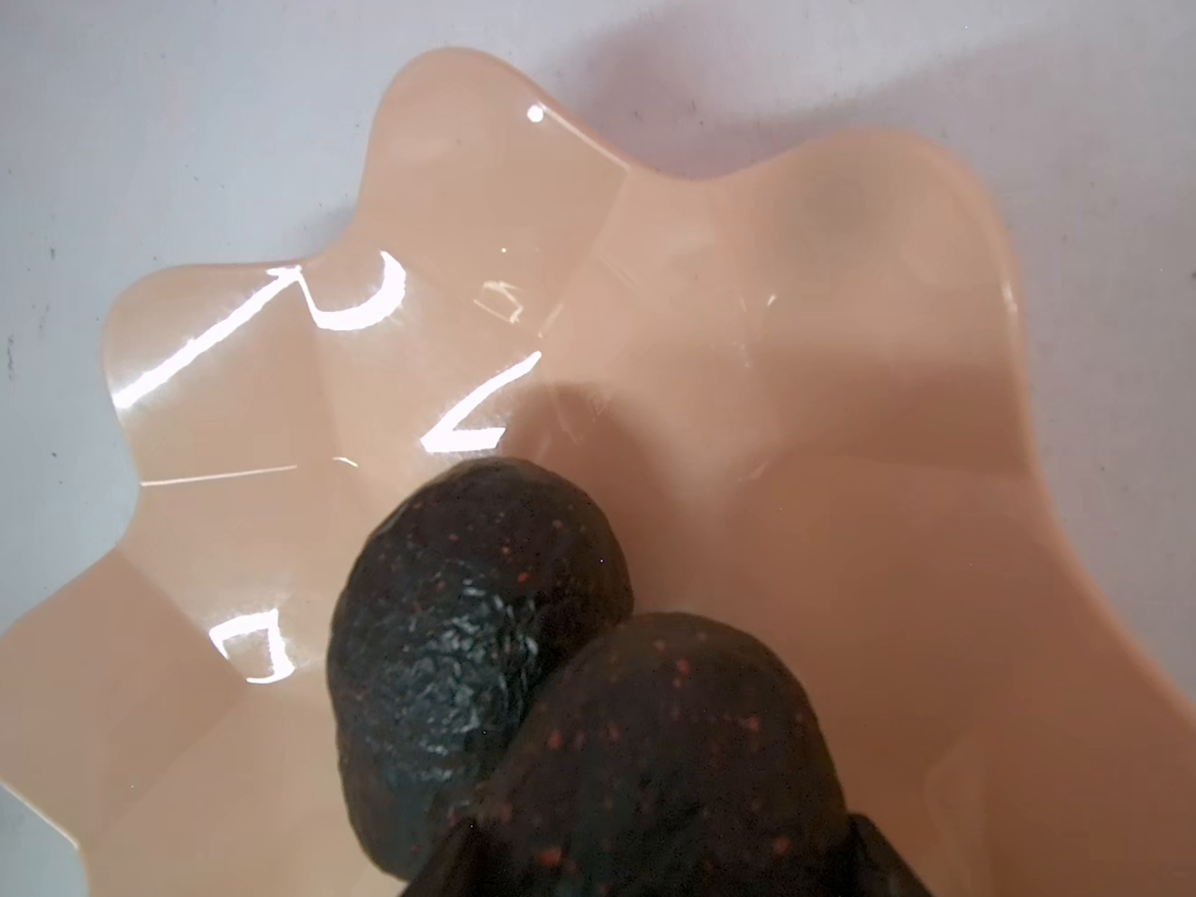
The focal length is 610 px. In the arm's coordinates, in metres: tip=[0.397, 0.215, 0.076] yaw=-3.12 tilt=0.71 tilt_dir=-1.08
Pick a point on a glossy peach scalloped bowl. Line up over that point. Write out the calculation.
Glossy peach scalloped bowl: at (757, 388)
Where the gripper would land: (645, 851)
Gap right in the image ~ 0.015 m
Gap up in the image ~ 0.078 m
Image right, in the arm's axes = (cos(yaw), sin(yaw)) = (cos(-3.12), sin(-3.12)) = (-1.000, -0.022)
Image up, in the arm's axes = (-sin(yaw), cos(yaw)) = (0.022, -1.000)
Move = gap right * image right + gap up * image up = 0.015 * (-1.000, -0.022) + 0.078 * (0.022, -1.000) = (-0.013, -0.078) m
Target = tip + move = (0.397, 0.215) + (-0.013, -0.078) = (0.384, 0.137) m
Length of the move = sqrt((-0.013)**2 + (-0.078)**2) = 0.079 m
Lined up before moving (within 0.02 m)? 0.079 >= 0.02, so no
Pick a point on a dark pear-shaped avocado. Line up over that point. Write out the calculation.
Dark pear-shaped avocado: at (653, 715)
Where the gripper would land: (645, 851)
Gap right in the image ~ 0.007 m
Gap up in the image ~ 0.022 m
Image right, in the arm's axes = (cos(yaw), sin(yaw)) = (cos(-3.12), sin(-3.12)) = (-1.000, -0.022)
Image up, in the arm's axes = (-sin(yaw), cos(yaw)) = (0.022, -1.000)
Move = gap right * image right + gap up * image up = 0.007 * (-1.000, -0.022) + 0.022 * (0.022, -1.000) = (-0.007, -0.022) m
Target = tip + move = (0.397, 0.215) + (-0.007, -0.022) = (0.390, 0.193) m
Length of the move = sqrt((-0.007)**2 + (-0.022)**2) = 0.023 m
Lined up before moving (within 0.02 m)? 0.023 >= 0.02, so no
